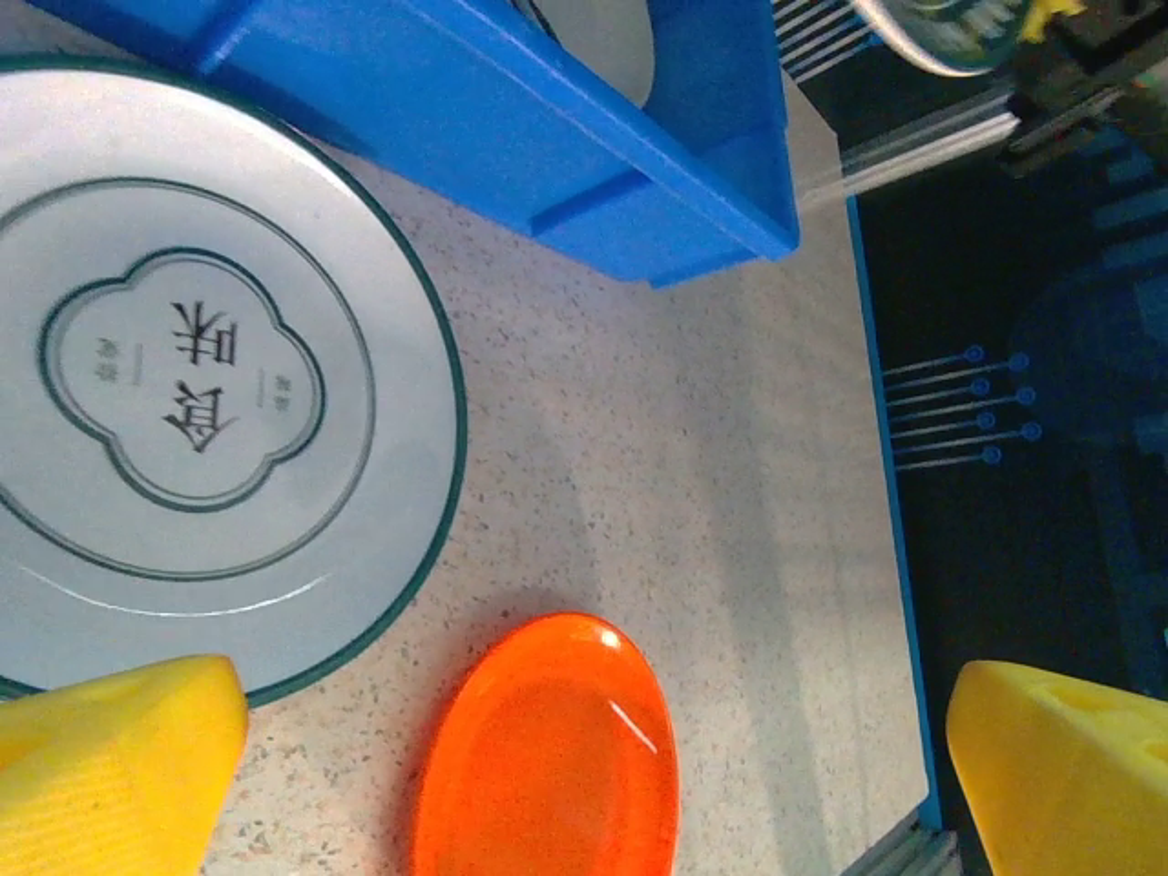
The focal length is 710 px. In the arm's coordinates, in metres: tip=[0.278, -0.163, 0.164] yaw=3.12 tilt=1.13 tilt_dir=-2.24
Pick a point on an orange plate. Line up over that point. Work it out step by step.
Orange plate: at (553, 756)
Spot straight below the gripper: (138, 683)
Offset right in the picture ~ 0.163 m
Offset up in the picture ~ -0.026 m
Picture right, in the arm's axes = (cos(yaw), sin(yaw)) = (cos(3.12), sin(3.12)) = (-1.000, 0.022)
Picture up, in the arm's axes = (-sin(yaw), cos(yaw)) = (-0.022, -1.000)
Move = offset right * picture right + offset up * picture up = 0.163 * (-1.000, 0.022) + (-0.026) * (-0.022, -1.000) = (-0.162, 0.030) m
New position = tip + move = (0.278, -0.163) + (-0.162, 0.030) = (0.116, -0.133) m
Distance to move = sqrt((-0.162)**2 + 0.030**2) = 0.165 m
Lined up already (within 0.02 m)? 0.165 >= 0.02, so no
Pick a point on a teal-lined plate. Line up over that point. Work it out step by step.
Teal-lined plate: at (232, 424)
Spot straight below the gripper: (138, 683)
Offset right in the picture ~ 0.010 m
Offset up in the picture ~ 0.074 m
Picture right, in the arm's axes = (cos(yaw), sin(yaw)) = (cos(3.12), sin(3.12)) = (-1.000, 0.022)
Picture up, in the arm's axes = (-sin(yaw), cos(yaw)) = (-0.022, -1.000)
Move = offset right * picture right + offset up * picture up = 0.010 * (-1.000, 0.022) + 0.074 * (-0.022, -1.000) = (-0.012, -0.074) m
New position = tip + move = (0.278, -0.163) + (-0.012, -0.074) = (0.266, -0.237) m
Distance to move = sqrt((-0.012)**2 + (-0.074)**2) = 0.075 m
Lined up already (within 0.02 m)? 0.075 >= 0.02, so no
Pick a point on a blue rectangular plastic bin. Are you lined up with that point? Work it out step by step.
Blue rectangular plastic bin: at (667, 192)
Spot straight below the gripper: (138, 683)
Offset right in the picture ~ 0.127 m
Offset up in the picture ~ 0.189 m
Picture right, in the arm's axes = (cos(yaw), sin(yaw)) = (cos(3.12), sin(3.12)) = (-1.000, 0.022)
Picture up, in the arm's axes = (-sin(yaw), cos(yaw)) = (-0.022, -1.000)
Move = offset right * picture right + offset up * picture up = 0.127 * (-1.000, 0.022) + 0.189 * (-0.022, -1.000) = (-0.131, -0.186) m
New position = tip + move = (0.278, -0.163) + (-0.131, -0.186) = (0.147, -0.349) m
Distance to move = sqrt((-0.131)**2 + (-0.186)**2) = 0.228 m
Lined up (within 0.02 m)? 0.228 >= 0.02, so no
